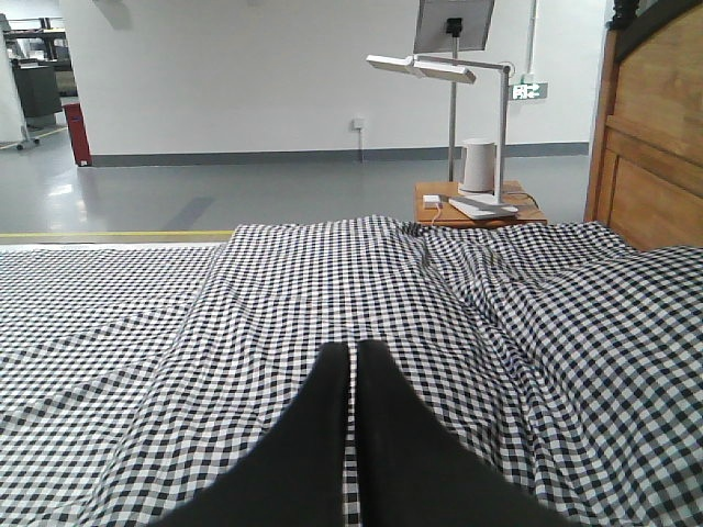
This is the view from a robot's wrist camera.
From the camera, how far is the bedside table at (532, 213)?
A. 0.44 m
B. 0.87 m
C. 1.70 m
C
depth check: the white lamp at (423, 66) vs the point at (194, 343), which is farther
A. the point at (194, 343)
B. the white lamp at (423, 66)
B
Tell me the distance from the camera to the point at (635, 208).
A. 0.68 m
B. 1.28 m
B
